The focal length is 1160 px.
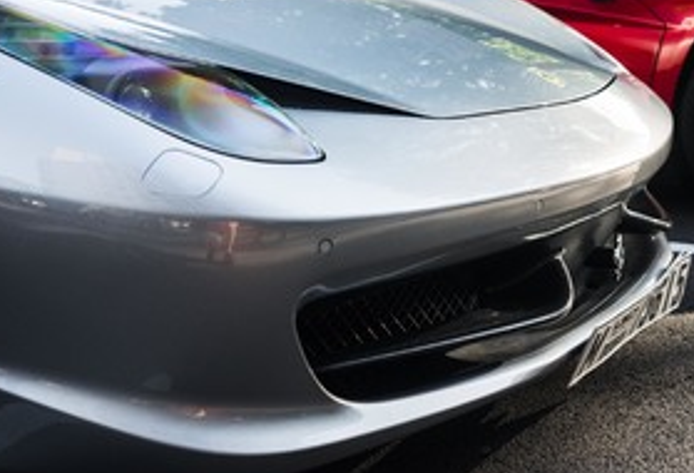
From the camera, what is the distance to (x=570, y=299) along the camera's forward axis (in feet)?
6.90

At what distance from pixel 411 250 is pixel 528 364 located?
0.32 m

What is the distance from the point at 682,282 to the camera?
2422mm

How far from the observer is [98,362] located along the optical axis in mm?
1710

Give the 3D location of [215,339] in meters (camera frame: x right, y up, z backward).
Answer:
(-0.19, -0.15, -1.72)

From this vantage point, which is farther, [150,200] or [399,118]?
[399,118]

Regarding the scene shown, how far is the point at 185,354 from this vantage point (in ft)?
5.62

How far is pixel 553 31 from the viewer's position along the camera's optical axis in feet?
9.67

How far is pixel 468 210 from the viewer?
1857 millimetres

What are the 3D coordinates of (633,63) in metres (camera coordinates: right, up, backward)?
(0.97, 0.58, -3.84)

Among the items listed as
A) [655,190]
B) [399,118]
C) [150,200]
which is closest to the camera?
[150,200]

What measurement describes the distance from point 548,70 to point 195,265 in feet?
3.74

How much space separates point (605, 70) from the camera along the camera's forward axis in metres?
2.72

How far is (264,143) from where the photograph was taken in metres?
1.79

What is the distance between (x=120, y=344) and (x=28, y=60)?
46 centimetres

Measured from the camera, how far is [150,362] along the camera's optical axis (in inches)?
67.3

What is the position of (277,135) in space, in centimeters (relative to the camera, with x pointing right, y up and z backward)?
(-11, 16, -181)

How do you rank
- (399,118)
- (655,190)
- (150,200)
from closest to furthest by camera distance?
(150,200)
(399,118)
(655,190)

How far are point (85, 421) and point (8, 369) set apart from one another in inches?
5.3

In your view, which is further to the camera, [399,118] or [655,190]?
[655,190]

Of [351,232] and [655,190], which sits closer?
[351,232]

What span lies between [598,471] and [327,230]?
0.77 meters

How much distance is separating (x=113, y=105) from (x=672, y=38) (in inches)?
101
